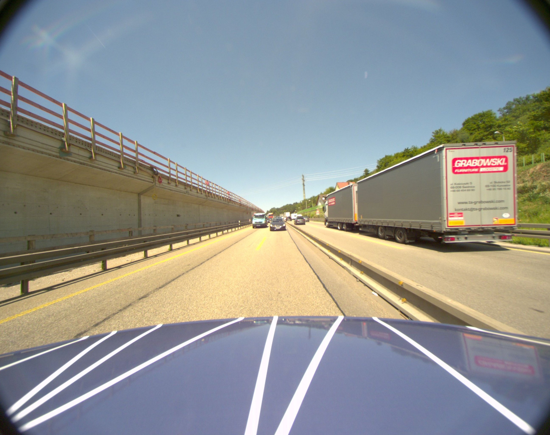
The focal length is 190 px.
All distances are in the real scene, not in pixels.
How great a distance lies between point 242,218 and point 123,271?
43854mm

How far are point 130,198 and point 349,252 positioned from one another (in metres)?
13.7

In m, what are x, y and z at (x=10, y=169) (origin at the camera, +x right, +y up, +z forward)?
(-9.25, 1.74, 6.72)

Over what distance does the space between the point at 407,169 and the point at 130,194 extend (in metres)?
16.0

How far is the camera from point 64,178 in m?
8.42

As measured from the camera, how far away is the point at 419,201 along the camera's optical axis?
830cm

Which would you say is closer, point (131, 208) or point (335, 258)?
point (335, 258)

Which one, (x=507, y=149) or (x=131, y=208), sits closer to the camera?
(x=507, y=149)

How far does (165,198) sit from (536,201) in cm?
1967

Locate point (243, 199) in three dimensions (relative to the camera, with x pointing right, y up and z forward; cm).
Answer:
(-787, 480, 4739)

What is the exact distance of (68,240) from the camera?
7433mm

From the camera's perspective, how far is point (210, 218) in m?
26.9

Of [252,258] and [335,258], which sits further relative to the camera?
[252,258]

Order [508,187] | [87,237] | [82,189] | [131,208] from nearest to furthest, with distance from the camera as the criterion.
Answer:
[508,187]
[87,237]
[82,189]
[131,208]

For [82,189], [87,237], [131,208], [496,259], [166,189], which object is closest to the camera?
[496,259]

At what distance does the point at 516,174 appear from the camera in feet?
18.9

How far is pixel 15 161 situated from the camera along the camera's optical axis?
6.56 meters

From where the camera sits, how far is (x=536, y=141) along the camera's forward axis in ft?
18.9

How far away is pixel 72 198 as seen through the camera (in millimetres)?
9061

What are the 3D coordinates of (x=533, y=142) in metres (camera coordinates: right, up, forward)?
(7.72, 2.30, 5.79)

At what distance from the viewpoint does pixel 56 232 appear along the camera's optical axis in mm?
8358

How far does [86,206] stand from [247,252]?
27.7 feet

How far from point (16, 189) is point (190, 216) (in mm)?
13487
